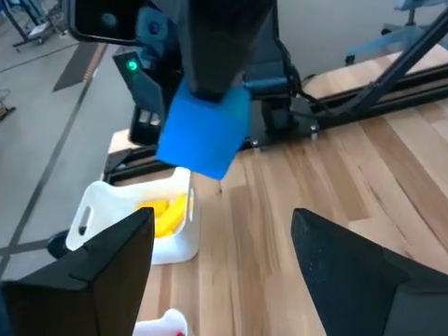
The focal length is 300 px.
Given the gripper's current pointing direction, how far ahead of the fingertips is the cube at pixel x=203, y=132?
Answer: 1.0 in.
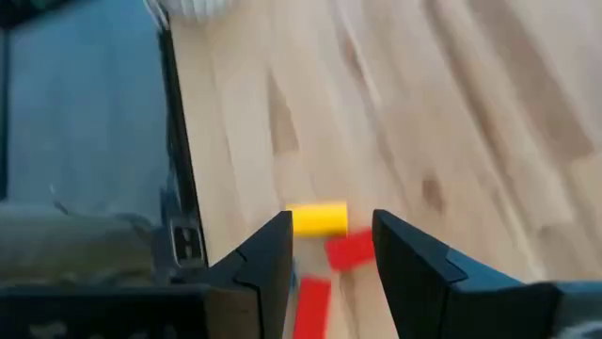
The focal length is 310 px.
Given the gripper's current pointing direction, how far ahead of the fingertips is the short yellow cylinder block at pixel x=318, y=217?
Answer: 6.5 in.
